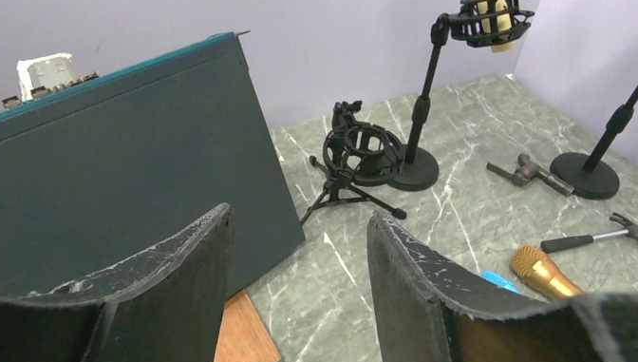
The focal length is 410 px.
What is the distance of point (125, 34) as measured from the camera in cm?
59.2

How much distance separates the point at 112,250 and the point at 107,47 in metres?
0.340

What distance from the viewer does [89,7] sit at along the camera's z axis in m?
0.550

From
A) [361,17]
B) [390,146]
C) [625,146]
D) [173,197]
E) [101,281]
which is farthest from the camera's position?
[625,146]

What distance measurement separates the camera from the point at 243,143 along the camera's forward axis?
0.482 m

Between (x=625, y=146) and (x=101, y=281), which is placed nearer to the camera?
(x=101, y=281)

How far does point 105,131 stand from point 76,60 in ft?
0.931

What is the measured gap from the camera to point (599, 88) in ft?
2.680

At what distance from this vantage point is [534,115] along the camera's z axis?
0.857 meters

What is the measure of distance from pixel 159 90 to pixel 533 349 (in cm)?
42.3

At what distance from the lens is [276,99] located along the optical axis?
2.530 feet

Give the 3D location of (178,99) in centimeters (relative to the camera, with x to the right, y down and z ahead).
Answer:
(-14.6, -8.5, 42.4)

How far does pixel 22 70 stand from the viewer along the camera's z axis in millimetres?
437

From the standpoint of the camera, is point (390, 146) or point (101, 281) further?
point (390, 146)

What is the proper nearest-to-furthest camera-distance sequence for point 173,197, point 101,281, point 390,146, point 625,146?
point 101,281, point 173,197, point 390,146, point 625,146

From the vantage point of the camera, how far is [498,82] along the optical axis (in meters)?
0.950

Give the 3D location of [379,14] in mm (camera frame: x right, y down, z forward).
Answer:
(111, -307, 743)

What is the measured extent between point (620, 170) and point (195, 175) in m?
0.745

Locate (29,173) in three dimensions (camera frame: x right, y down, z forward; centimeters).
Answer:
(-25.1, -0.7, 35.2)

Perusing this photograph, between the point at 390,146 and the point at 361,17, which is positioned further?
the point at 361,17

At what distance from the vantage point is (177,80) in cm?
42.0

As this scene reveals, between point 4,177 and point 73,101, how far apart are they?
0.085m

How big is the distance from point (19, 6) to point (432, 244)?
65.1 centimetres
